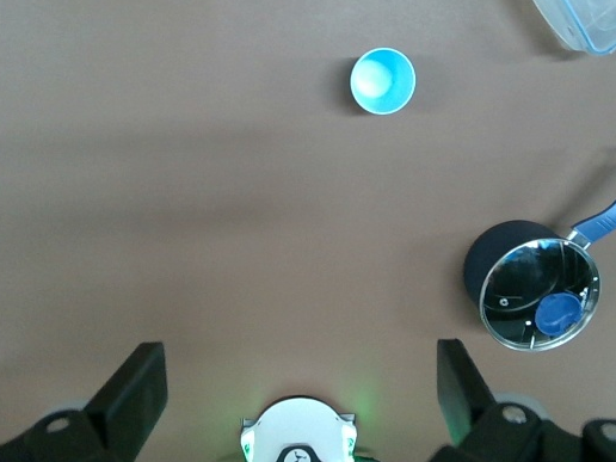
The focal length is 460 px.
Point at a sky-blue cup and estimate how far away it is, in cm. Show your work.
Location: (382, 80)
Opposite edges: (383, 48), (383, 114)
Apparent size = 114 - 48 = 66 px
Physical size ≈ 8.1 cm
Distance = focal length × physical size / apparent size = 460 × 8.1 / 66 = 56.5 cm
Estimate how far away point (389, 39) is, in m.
0.602
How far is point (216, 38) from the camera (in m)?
0.587
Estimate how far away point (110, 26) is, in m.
0.575
